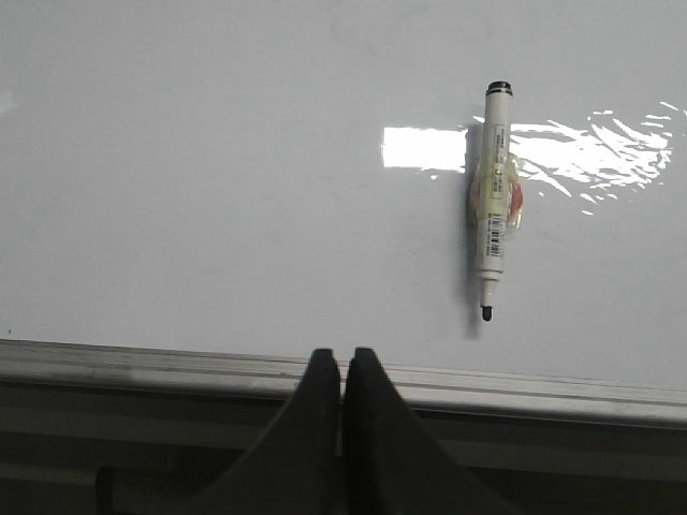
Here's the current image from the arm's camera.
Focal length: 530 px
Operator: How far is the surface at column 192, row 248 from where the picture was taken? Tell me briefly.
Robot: Depth: 0.302m.
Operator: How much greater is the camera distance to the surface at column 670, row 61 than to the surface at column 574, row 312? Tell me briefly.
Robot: Around 0.048m deeper.
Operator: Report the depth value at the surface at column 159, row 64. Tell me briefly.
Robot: Somewhere near 0.335m.
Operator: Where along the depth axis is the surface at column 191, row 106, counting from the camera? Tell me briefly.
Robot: 0.328m from the camera.
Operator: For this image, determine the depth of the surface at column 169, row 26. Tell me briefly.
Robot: Depth: 0.344m.
